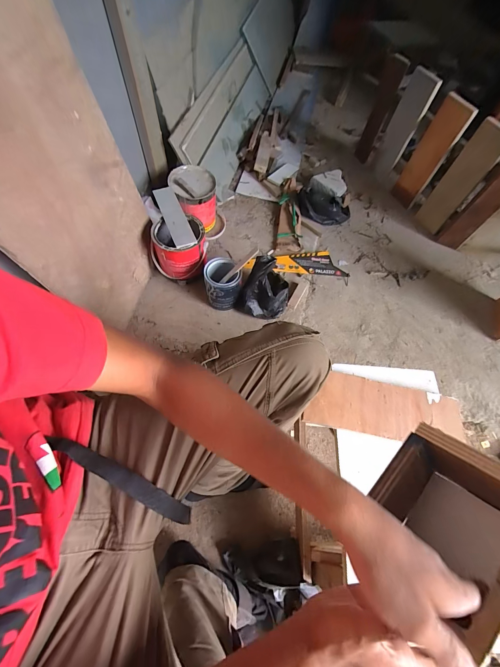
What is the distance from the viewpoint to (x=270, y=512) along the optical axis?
0.68m

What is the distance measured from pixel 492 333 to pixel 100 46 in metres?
1.35

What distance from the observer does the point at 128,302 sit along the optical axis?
823 mm

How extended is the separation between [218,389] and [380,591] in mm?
202

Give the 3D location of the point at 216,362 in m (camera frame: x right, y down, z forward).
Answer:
(-0.048, 0.042, 0.404)

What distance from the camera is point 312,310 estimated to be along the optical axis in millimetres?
913

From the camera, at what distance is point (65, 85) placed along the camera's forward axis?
0.53 metres

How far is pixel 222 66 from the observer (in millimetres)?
1193

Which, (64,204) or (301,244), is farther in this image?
(301,244)

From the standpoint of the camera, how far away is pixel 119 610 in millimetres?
313

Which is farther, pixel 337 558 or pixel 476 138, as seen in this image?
pixel 476 138

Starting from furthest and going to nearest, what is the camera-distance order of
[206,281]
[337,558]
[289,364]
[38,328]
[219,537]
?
1. [206,281]
2. [219,537]
3. [337,558]
4. [289,364]
5. [38,328]

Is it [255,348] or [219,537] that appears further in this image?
[219,537]

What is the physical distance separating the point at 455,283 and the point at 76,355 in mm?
1192

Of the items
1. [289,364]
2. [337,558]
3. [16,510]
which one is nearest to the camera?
[16,510]

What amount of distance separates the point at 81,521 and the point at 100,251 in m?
0.58

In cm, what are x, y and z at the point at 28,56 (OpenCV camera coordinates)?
(-35.2, -44.1, 44.8)

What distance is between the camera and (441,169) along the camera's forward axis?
102.7 centimetres

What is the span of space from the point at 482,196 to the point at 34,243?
124.6 centimetres

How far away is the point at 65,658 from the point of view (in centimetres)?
29.5

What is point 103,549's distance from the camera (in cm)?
34.2

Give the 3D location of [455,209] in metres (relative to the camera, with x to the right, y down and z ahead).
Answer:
(0.725, -0.437, 0.993)

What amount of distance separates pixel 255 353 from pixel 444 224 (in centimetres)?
105.9
